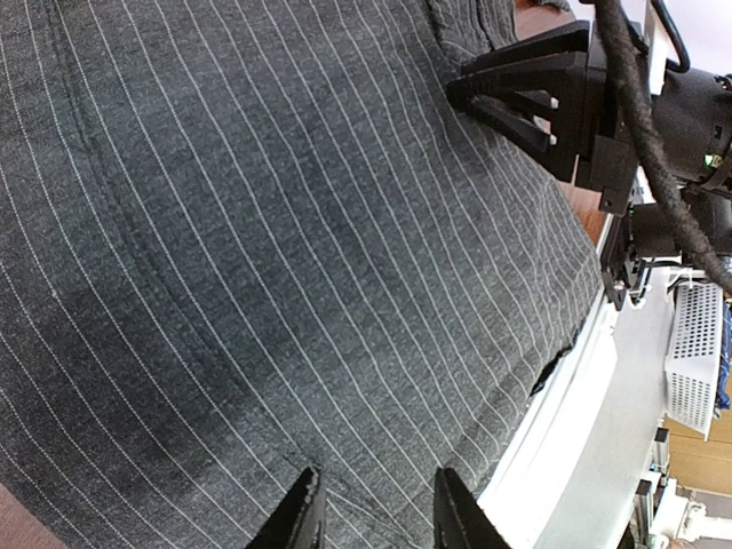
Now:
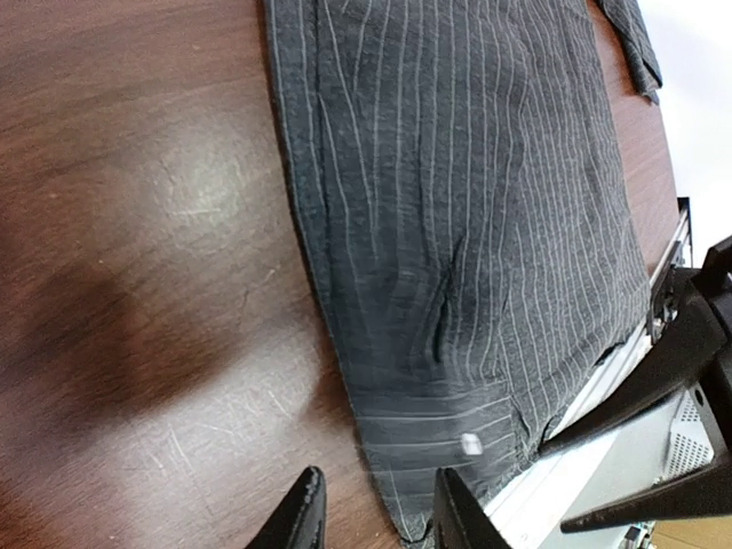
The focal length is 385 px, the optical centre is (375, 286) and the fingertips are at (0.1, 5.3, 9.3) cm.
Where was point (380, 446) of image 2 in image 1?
out of view
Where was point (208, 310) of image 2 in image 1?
out of view
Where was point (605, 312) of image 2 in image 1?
[524, 341]
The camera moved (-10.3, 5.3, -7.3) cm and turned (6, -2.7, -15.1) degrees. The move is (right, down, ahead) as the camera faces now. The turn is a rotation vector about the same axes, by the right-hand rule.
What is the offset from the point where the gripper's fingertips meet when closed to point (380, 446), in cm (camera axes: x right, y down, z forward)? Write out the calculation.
In image 1: out of view, so can't triangulate
Depth ≈ 17.3 cm
Right of the camera ≈ 0.2 cm
Down from the camera ≈ 7.7 cm
Offset = (right, down, depth) - fingertips = (0.2, 7.7, 17.3) - (0.1, 5.3, 9.3) = (0.1, 2.4, 8.0) cm
Between the fingers? no
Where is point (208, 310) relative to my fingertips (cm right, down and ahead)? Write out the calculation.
In image 1: out of view, so can't triangulate
Depth ≈ 13.0 cm
Right of the camera ≈ -6.0 cm
Down from the camera ≈ 0.9 cm
Offset = (right, down, depth) - fingertips = (-6.0, 0.9, 13.0) - (0.1, 5.3, 9.3) = (-6.1, -4.4, 3.7) cm
Between the fingers? no
